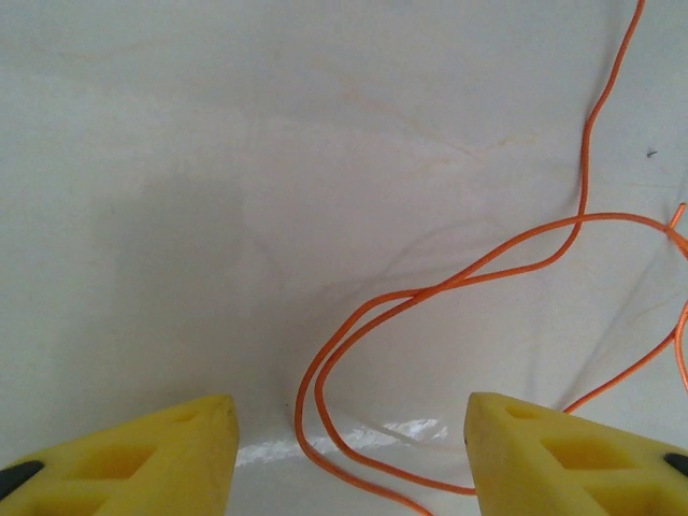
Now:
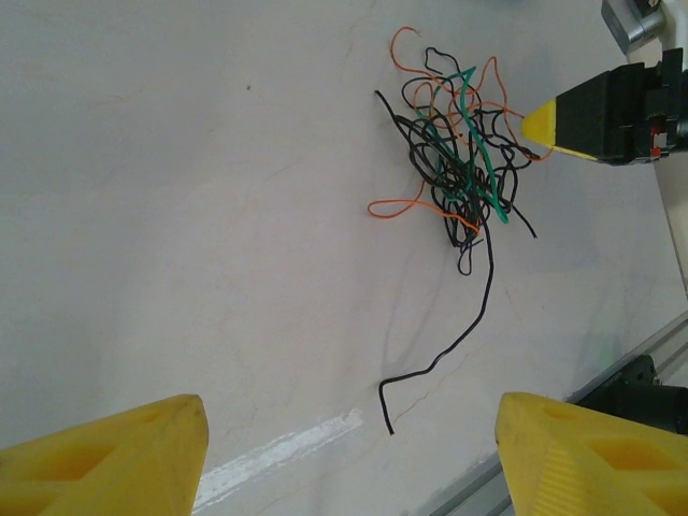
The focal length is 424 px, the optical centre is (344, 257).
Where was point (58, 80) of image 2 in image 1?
[385, 108]
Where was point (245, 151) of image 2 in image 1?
[613, 269]
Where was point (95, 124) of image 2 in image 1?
[419, 200]
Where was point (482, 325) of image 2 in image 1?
out of view
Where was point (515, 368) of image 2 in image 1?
out of view
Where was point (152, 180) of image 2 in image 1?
[475, 312]
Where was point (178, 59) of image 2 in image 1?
[566, 88]
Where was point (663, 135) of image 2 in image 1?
out of view
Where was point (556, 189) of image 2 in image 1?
out of view
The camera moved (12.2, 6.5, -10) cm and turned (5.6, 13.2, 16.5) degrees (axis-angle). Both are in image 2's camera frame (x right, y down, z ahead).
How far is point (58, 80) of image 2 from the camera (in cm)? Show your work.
Match in image 1: (385, 108)
Lens distortion: small
Corrected for the turn = (385, 108) rotated by (-5.6, -13.2, -16.5) degrees = (251, 159)
Parallax in x = 251 - 58 = 193 px
Pixels from centre = 251 - 344 = -93 px
Depth = (focal length * move right - pixels from centre * move ahead) / parallax = (424 * 12.2 - (-93) * (-10)) / 193 = (5172.8 - 930) / 193 = 4242.8 / 193 = 22.0 cm
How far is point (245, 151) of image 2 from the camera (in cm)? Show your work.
Match in image 1: (613, 269)
Lens distortion: small
Corrected for the turn = (613, 269) rotated by (-5.6, -13.2, -16.5) degrees = (491, 251)
Parallax in x = 491 - 245 = 246 px
Pixels from centre = 491 - 344 = 147 px
Depth = (focal length * move right - pixels from centre * move ahead) / parallax = (424 * 12.2 - 147 * (-10)) / 246 = (5172.8 - (-1470)) / 246 = 6642.8 / 246 = 27.0 cm
